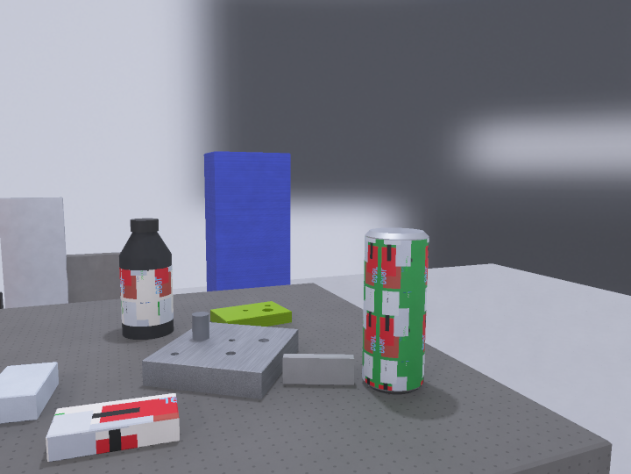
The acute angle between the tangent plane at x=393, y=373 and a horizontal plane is 90 degrees.
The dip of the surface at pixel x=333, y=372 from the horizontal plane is 90 degrees.
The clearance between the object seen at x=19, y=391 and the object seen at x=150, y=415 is 1 inch.
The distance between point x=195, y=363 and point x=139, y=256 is 7 inches.
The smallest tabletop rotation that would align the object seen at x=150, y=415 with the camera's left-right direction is 19 degrees.
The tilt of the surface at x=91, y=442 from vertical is 0 degrees.
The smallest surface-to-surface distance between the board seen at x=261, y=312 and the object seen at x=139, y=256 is 2 inches.
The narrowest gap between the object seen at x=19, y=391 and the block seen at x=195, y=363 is 3 inches.
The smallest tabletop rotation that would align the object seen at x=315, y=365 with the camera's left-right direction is 1 degree.
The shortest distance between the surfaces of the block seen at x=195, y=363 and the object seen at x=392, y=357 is 3 inches.
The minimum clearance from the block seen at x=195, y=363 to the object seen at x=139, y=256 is 2 inches.
